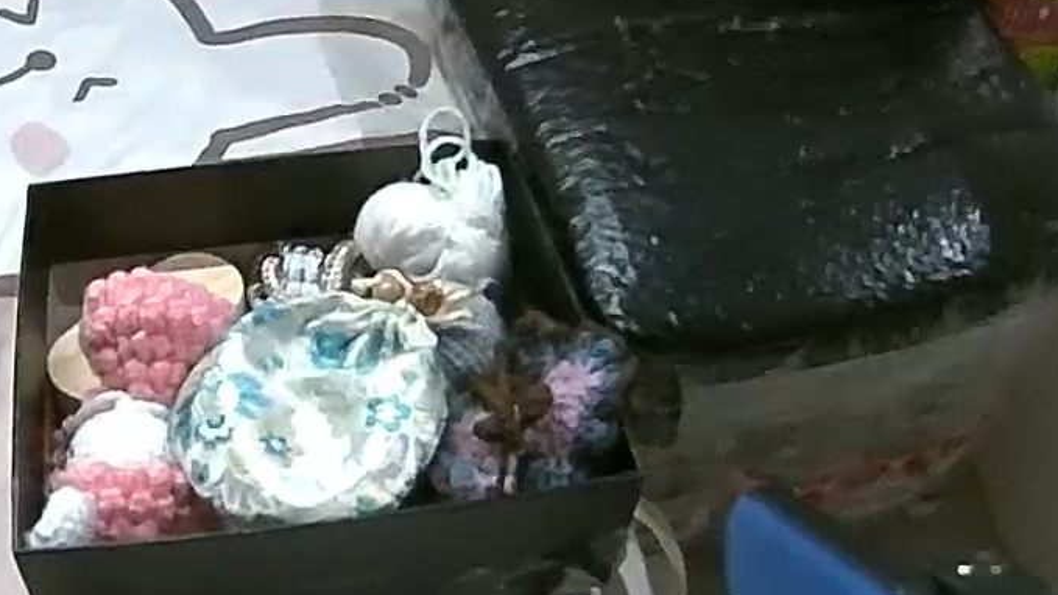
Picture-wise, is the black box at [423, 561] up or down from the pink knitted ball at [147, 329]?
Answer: Down
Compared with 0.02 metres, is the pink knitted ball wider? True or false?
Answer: True
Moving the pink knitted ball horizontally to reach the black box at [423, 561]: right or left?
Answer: Right
